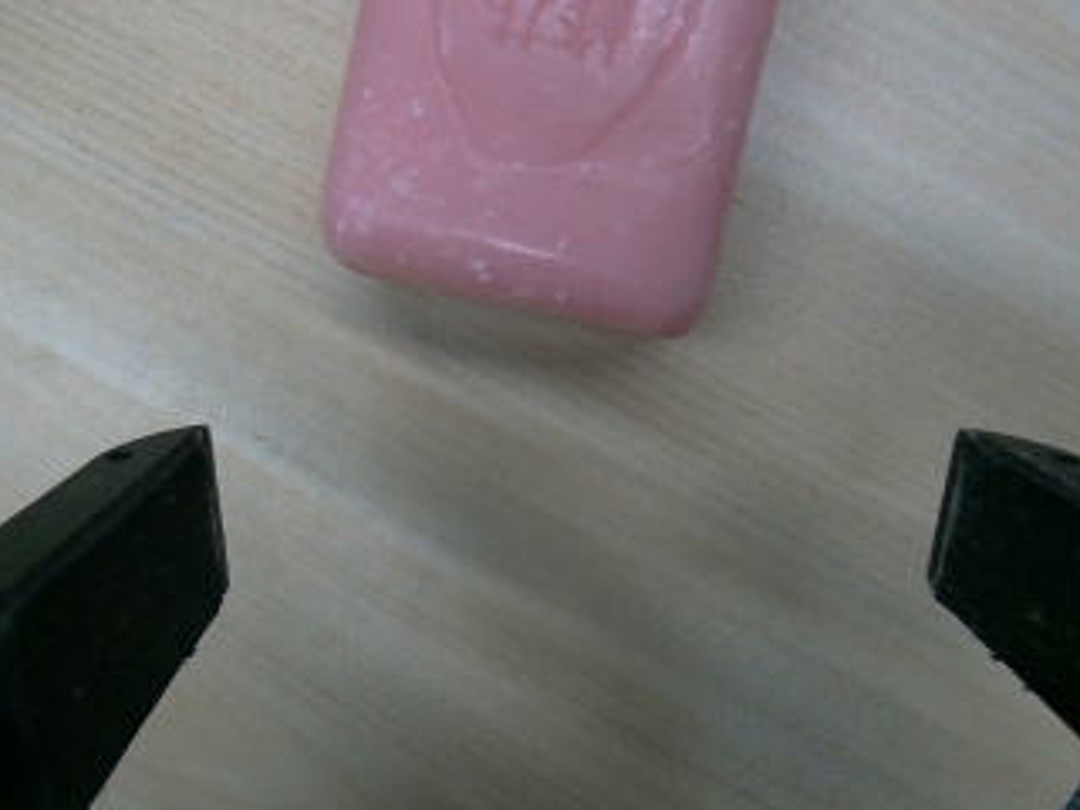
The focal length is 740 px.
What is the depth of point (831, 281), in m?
0.118
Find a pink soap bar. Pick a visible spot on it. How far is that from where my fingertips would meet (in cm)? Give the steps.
Where the fingertips would meet: pixel (569, 461), depth ≈ 11.2 cm
Pink soap bar: pixel (534, 160), depth ≈ 9.1 cm
Forward = object depth − fingertip depth = 9.1 − 11.2 = -2.1 cm
Right of the fingertips ≈ -0.6 cm
Down from the fingertips ≈ -3.9 cm
Total distance = √(forward² + right² + down²) = √((-2.1)² + (-0.6)² + (-3.9)²) = 4.5 cm
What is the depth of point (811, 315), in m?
0.119
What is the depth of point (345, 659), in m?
0.131
